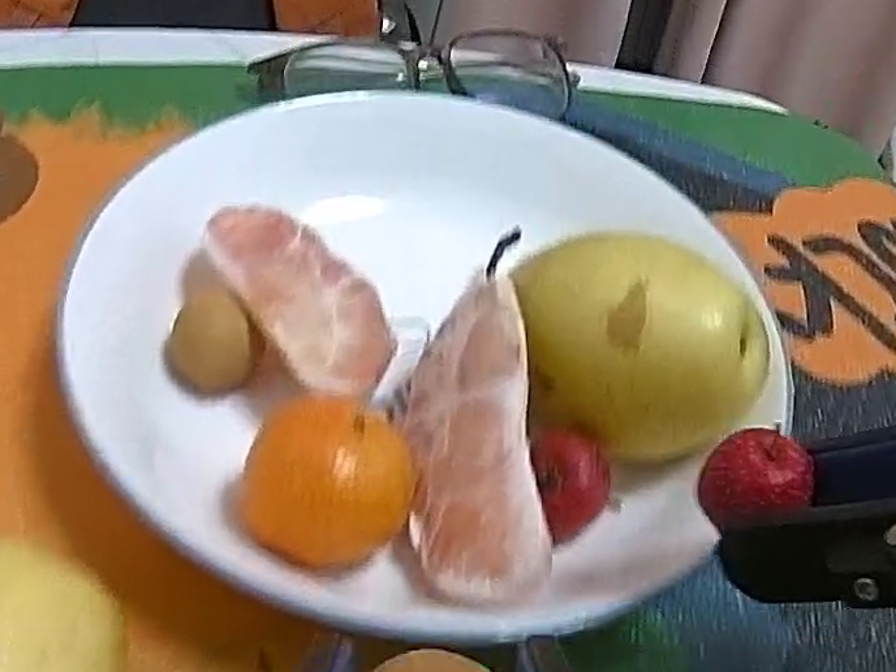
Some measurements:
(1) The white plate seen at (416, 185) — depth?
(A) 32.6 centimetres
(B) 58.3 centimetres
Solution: A
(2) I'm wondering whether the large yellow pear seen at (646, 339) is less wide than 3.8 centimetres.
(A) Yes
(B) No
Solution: B
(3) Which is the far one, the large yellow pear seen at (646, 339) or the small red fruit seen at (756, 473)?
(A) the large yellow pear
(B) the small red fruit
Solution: A
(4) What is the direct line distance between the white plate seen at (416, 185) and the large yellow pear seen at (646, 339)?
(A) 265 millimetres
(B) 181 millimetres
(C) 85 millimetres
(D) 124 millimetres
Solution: D
